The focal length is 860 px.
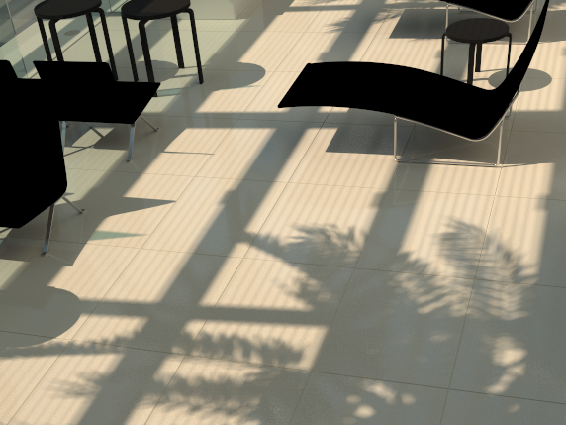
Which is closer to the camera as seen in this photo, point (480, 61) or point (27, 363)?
point (27, 363)

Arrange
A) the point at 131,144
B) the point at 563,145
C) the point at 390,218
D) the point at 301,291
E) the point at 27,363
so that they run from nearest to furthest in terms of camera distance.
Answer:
1. the point at 27,363
2. the point at 301,291
3. the point at 390,218
4. the point at 563,145
5. the point at 131,144

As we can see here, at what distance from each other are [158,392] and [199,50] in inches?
227

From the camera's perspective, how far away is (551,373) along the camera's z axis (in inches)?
194

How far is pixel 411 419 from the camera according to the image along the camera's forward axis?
185 inches

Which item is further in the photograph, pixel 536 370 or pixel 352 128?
pixel 352 128

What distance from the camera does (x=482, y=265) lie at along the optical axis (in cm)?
595

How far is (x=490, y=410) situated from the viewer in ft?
15.4

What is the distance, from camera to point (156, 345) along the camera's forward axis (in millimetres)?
5482

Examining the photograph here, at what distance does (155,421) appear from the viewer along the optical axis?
15.9 ft

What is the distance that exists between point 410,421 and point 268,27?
671cm

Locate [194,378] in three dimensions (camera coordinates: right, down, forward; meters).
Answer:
(-0.54, 1.00, 5.15)

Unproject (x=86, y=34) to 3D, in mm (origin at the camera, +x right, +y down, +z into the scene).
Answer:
(-2347, -2069, 10912)

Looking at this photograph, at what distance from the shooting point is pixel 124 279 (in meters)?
6.18

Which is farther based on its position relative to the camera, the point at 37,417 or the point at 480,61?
the point at 480,61

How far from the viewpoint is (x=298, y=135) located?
7988 millimetres

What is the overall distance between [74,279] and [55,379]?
113 cm

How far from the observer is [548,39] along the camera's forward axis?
9.41 metres

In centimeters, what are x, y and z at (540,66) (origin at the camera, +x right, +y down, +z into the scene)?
(247, -135, 881)

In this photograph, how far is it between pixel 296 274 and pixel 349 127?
2.35 meters

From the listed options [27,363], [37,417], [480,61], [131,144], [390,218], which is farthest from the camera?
[480,61]

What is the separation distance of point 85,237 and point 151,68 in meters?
2.66

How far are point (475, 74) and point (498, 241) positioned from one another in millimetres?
2994
